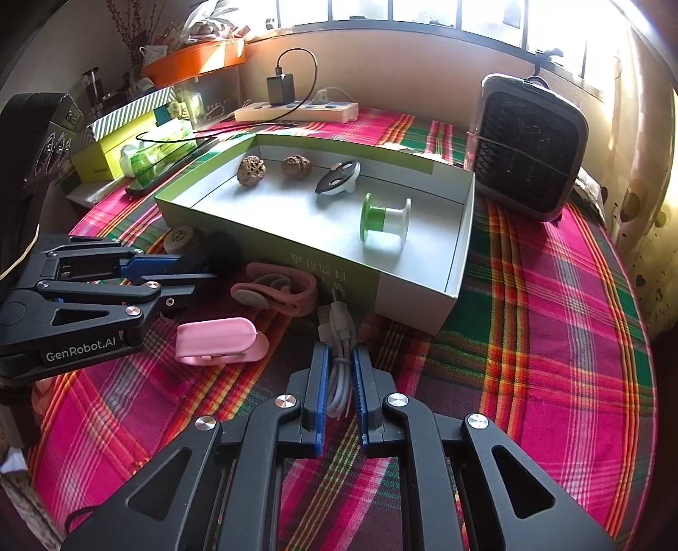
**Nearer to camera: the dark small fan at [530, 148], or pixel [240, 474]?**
pixel [240, 474]

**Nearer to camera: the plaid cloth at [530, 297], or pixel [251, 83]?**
plaid cloth at [530, 297]

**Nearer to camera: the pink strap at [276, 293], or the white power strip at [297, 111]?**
pink strap

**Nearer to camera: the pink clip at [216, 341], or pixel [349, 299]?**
pink clip at [216, 341]

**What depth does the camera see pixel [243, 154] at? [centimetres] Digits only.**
25.2

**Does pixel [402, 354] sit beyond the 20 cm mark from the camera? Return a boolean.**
False

